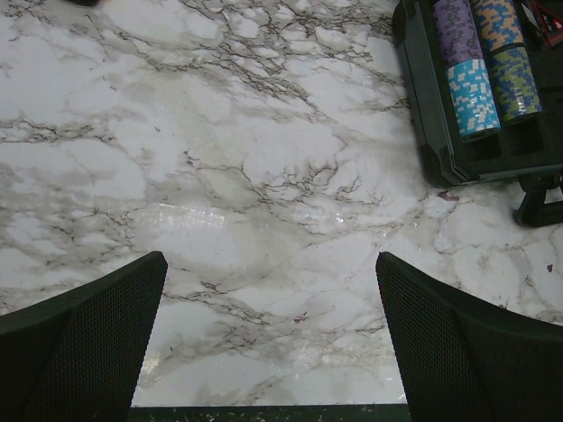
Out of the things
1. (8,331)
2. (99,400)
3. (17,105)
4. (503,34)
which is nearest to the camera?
(8,331)

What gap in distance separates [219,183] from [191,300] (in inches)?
4.26

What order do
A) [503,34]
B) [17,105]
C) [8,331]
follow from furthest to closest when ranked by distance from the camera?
[503,34] → [17,105] → [8,331]

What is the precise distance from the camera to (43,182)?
30.0 cm

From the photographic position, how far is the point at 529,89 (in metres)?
0.331

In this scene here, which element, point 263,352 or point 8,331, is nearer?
point 8,331

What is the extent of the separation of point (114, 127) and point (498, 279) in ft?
1.363

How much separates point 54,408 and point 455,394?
3.66 inches

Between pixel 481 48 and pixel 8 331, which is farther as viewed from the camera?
pixel 481 48

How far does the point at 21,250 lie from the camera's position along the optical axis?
0.949 feet

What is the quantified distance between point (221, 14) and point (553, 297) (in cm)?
46.7

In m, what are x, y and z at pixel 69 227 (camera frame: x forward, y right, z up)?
(0.299, -0.180, -0.014)

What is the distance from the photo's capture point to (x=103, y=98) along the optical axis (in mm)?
321

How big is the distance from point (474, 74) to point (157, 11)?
307mm

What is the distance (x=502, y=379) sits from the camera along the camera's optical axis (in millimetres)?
64

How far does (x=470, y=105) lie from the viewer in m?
0.322

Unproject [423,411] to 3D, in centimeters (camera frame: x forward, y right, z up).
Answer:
(10.1, 4.2, -5.9)

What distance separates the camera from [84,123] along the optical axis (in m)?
0.315

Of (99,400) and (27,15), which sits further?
(27,15)

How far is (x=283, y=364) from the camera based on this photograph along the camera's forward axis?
31.6 cm

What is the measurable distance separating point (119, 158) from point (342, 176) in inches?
8.25

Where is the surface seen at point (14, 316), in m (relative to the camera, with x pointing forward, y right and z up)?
(0.085, -0.064, -0.025)

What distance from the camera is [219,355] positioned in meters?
0.307
